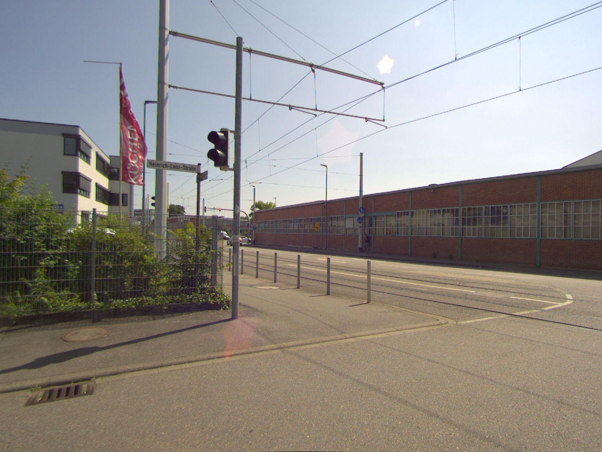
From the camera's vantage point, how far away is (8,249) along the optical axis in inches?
225

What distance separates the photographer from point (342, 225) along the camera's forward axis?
39145 millimetres

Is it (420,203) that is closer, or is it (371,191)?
(420,203)

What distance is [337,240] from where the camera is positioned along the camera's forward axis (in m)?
39.9

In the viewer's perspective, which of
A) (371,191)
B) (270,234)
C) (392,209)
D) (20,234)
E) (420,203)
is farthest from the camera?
(270,234)

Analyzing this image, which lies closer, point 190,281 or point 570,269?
point 190,281

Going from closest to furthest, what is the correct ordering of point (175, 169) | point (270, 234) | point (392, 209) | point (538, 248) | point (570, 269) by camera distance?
1. point (175, 169)
2. point (570, 269)
3. point (538, 248)
4. point (392, 209)
5. point (270, 234)

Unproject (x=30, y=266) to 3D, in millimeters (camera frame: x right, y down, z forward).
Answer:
(-4331, 619, 5980)

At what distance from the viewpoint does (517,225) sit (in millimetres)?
22388

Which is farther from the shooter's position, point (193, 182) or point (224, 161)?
point (193, 182)

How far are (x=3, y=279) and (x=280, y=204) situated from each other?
4833cm

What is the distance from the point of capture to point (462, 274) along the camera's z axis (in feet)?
46.0

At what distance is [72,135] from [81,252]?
35272 millimetres

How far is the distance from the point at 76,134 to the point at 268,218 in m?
29.4

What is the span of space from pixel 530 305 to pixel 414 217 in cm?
2314

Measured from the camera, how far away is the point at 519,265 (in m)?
21.1

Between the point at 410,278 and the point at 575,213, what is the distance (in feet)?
44.5

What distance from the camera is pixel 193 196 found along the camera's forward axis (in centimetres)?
706

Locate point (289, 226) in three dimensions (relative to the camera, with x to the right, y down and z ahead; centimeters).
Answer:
(-157, 6, 5155)

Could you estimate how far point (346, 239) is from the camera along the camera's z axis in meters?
38.4

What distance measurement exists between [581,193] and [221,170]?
68.5 ft

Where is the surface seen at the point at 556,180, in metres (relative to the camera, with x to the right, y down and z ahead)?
(14.21, -2.40, 20.41)

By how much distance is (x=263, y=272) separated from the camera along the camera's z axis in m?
14.2
